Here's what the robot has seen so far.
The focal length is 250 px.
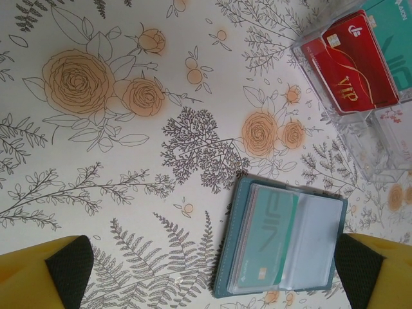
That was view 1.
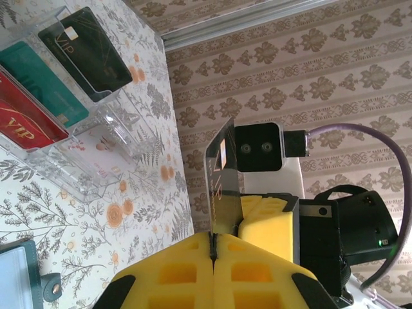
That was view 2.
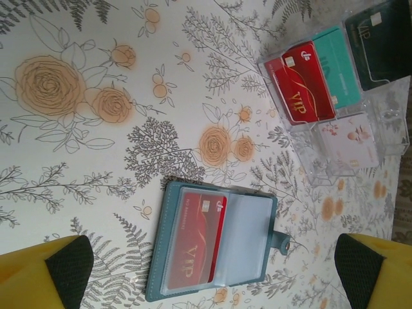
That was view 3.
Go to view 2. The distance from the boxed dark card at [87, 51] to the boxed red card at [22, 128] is 4.1 inches.
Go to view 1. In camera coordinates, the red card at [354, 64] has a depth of 8.9 inches.
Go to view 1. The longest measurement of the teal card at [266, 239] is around 3.5 inches.
